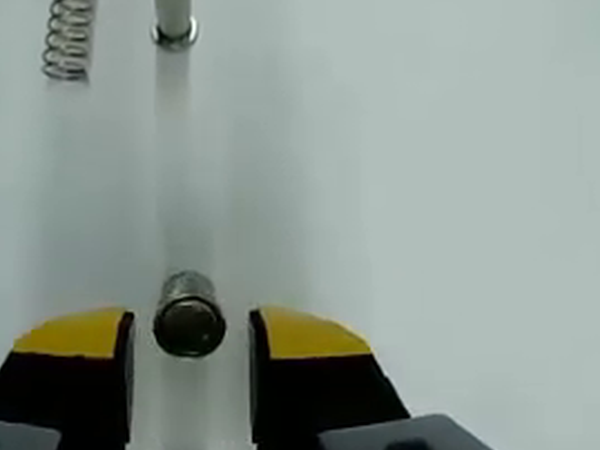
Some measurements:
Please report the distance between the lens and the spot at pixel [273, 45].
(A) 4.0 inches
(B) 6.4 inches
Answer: (B)
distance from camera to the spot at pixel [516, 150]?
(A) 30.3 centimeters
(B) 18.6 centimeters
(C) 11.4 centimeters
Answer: (B)
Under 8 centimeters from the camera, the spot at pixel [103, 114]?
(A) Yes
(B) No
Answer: (B)
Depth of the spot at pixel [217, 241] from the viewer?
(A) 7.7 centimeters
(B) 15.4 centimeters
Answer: (B)
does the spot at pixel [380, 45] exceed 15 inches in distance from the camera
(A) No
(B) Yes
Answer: (A)
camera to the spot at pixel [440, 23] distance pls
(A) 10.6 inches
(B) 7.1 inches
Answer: (B)
